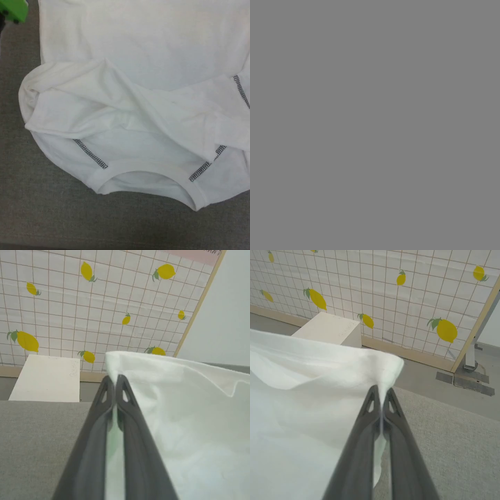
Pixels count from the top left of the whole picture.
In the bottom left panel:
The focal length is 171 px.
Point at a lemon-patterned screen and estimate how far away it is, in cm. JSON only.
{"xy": [44, 302], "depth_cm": 62.8}
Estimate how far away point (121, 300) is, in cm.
66.4
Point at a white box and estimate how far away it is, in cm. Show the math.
Location: (46, 379)
Edge pixels: (18, 377), (79, 379)
Size in pixels = sqrt((79 - 18)**2 + (379 - 377)**2) = 61 px
Physical size ~ 22.6 cm
Distance = focal length * physical size / size in pixels = 171 * 22.6 / 61 = 63.4 cm
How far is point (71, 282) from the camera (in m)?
0.600
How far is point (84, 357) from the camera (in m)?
0.799
